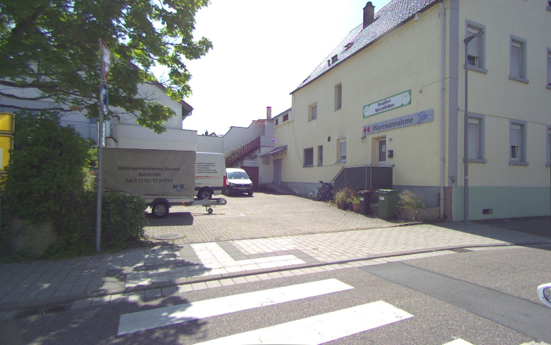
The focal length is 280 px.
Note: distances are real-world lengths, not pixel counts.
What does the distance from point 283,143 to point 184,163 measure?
13.9m

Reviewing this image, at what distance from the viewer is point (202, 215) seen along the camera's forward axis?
10.7m

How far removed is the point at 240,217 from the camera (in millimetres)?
10052

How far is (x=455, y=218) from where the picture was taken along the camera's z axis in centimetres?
1037

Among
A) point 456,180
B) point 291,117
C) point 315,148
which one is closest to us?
point 456,180

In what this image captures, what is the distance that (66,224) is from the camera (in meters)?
5.66

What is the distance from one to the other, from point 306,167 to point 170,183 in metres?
11.4

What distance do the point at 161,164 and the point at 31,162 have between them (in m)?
4.89

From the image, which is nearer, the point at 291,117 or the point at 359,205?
the point at 359,205

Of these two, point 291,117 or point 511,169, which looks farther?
point 291,117

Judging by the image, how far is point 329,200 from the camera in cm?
1460

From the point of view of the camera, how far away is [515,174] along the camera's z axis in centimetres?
1185

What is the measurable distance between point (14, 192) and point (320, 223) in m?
7.55

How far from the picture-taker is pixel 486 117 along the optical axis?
11.1m

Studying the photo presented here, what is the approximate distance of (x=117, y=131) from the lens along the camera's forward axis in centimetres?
1959

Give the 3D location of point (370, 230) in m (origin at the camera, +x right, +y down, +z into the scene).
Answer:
(2.70, 1.56, 8.25)

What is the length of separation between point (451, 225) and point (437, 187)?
177cm

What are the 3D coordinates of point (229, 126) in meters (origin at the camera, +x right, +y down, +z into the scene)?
(-4.40, -4.24, 25.75)

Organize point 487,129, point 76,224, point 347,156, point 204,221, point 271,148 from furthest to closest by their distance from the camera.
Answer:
point 271,148 → point 347,156 → point 487,129 → point 204,221 → point 76,224

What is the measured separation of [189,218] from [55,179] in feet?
16.6

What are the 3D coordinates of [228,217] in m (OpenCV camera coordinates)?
(-1.73, 1.47, 10.05)

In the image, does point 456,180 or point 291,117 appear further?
point 291,117

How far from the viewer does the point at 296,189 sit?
21003 millimetres
